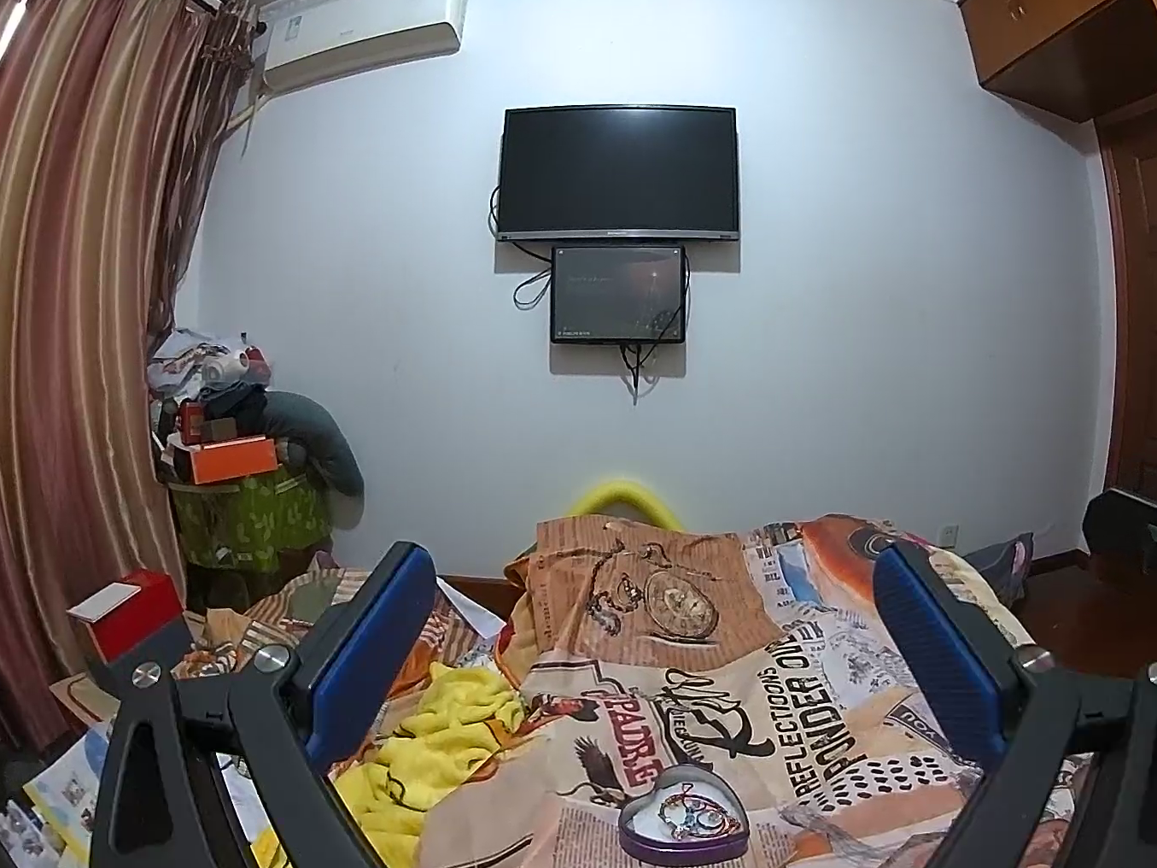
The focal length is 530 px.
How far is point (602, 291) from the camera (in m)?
1.504
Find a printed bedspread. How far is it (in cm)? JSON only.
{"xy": [791, 702], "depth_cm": 48.6}
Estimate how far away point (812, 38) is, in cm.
150.8
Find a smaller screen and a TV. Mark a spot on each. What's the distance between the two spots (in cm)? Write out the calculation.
Smaller screen: at (617, 294), depth ≈ 150.7 cm
TV: at (620, 177), depth ≈ 147.5 cm
Difference across the image ≈ 35.9 cm
Depth difference = 150.7 − 147.5 = 3.2 cm
Straight-line distance = √(difference across the image² + depth difference²) = √(35.9² + 3.2²) = 36.0 cm
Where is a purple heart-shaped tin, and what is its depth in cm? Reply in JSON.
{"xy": [684, 826], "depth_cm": 30.9}
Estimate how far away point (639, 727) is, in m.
0.452
